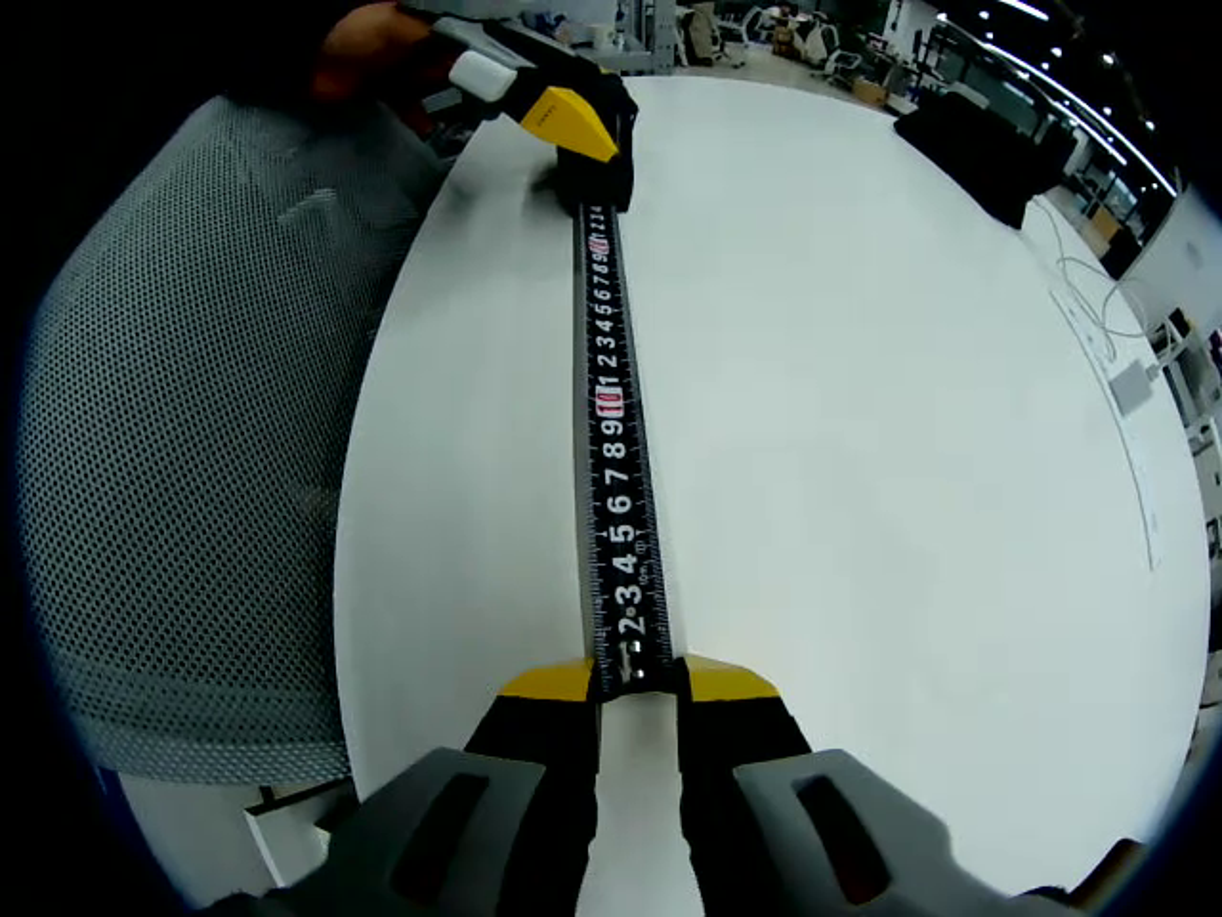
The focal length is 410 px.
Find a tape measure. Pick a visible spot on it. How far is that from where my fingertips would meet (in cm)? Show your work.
Where the fingertips would meet: at (638, 655), depth ≈ 12.5 cm
Tape measure: at (621, 558), depth ≈ 12.6 cm
Forward = object depth - fingertip depth = 12.6 - 12.5 = 0.1 cm
Right of the fingertips ≈ -0.6 cm
Down from the fingertips ≈ -3.4 cm
Total distance = √(forward² + right² + down²) = √(0.1² + (-0.6)² + (-3.4)²) = 3.5 cm
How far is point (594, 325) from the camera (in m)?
0.164
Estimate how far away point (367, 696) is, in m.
0.119
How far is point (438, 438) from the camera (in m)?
0.159
